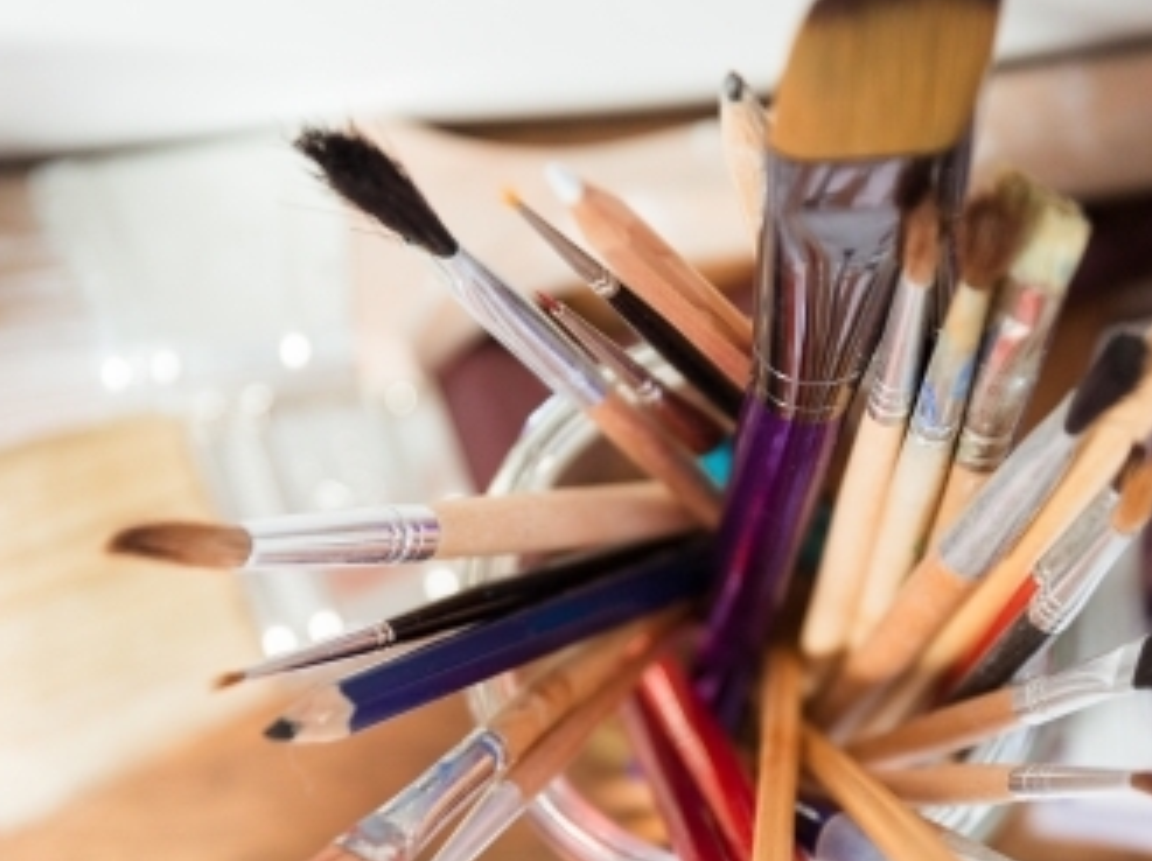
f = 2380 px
How far from the camera would you say the paintbrush at (838,253) is? Answer: 300 millimetres
Checking: how far is the red paintbrush handle at (737,824) from my camera right now? Answer: 342 millimetres
what is distance of the purple paintbrush handle at (758,547) to the camera Answer: 353 millimetres
quick check: the tan bristle brush at (421,530) or pixel (271,75) closer to cam? Answer: the tan bristle brush at (421,530)
From the camera's point of view, which is nearer: pixel (1010,323) or pixel (614,547)? Answer: pixel (1010,323)
The clear plastic container at (568,799) — depth? Answer: 359 millimetres
